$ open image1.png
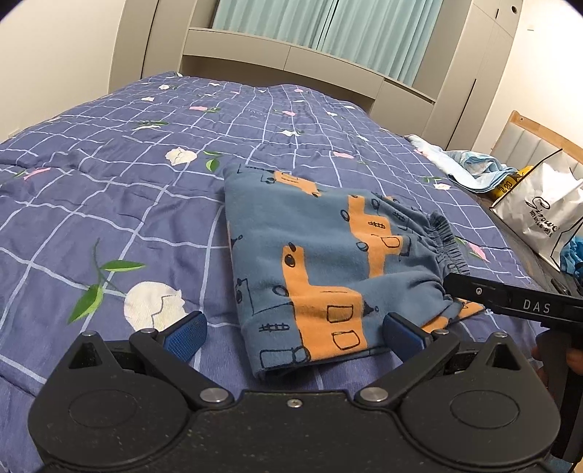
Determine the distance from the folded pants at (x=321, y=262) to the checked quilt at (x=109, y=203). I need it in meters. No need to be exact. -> 0.20
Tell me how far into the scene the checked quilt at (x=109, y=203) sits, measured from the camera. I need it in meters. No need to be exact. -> 0.21
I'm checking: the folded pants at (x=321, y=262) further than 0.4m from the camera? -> no
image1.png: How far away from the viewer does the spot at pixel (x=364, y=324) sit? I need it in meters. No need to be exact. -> 0.15
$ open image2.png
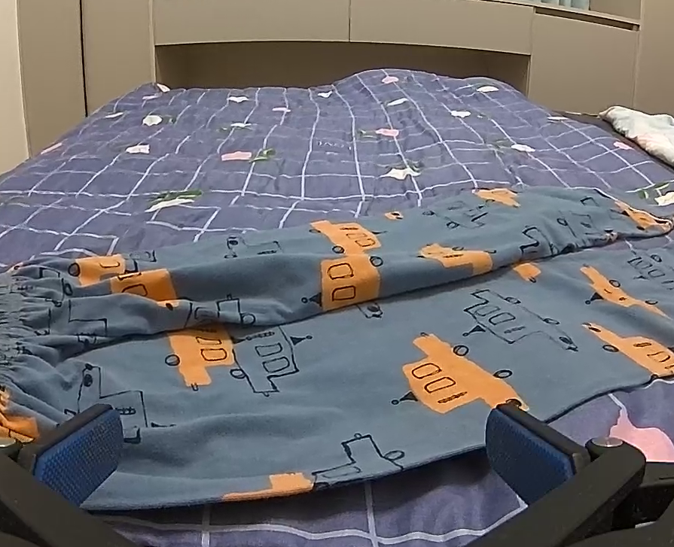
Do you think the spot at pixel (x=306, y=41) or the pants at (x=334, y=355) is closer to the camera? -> pants at (x=334, y=355)
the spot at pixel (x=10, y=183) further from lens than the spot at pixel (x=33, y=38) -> no
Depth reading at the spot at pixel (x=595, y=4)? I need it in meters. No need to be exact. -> 2.17
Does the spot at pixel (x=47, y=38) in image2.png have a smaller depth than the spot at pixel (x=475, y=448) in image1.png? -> no
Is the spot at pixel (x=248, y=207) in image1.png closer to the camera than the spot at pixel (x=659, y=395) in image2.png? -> yes
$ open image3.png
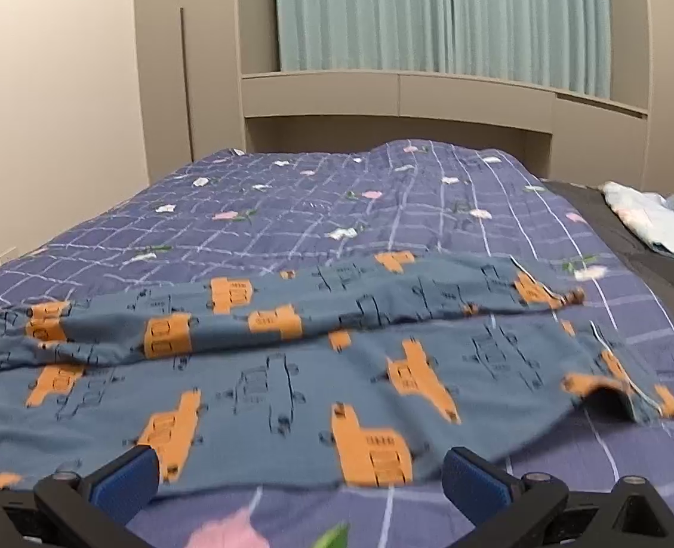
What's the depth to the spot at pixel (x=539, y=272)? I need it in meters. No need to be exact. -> 0.50
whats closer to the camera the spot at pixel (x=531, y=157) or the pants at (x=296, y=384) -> pants at (x=296, y=384)
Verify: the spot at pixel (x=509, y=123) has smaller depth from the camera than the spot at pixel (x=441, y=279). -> no
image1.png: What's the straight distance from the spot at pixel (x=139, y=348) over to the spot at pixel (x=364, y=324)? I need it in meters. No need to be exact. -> 0.11
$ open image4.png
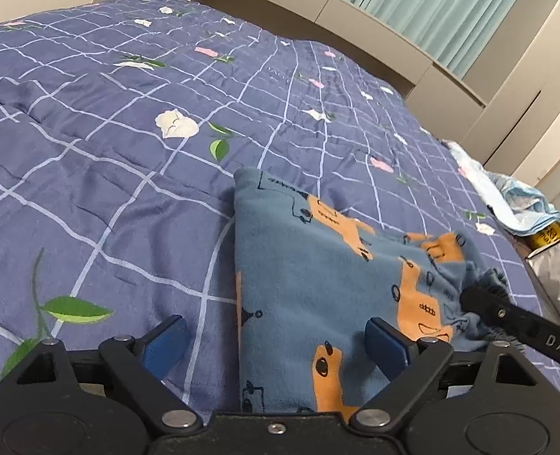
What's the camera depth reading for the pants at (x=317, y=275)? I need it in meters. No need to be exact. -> 0.16
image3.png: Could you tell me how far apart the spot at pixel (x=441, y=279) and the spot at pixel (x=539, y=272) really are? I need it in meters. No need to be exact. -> 0.15
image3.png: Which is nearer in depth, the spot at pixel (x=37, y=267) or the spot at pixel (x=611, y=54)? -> spot at pixel (x=37, y=267)
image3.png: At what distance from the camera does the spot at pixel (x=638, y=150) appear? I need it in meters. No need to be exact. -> 1.62
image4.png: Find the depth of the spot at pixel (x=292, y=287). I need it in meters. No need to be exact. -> 0.15
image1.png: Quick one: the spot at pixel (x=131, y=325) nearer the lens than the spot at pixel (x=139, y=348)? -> no
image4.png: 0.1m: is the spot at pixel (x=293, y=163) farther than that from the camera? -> yes
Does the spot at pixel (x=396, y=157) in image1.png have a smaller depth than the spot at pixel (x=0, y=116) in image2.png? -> yes
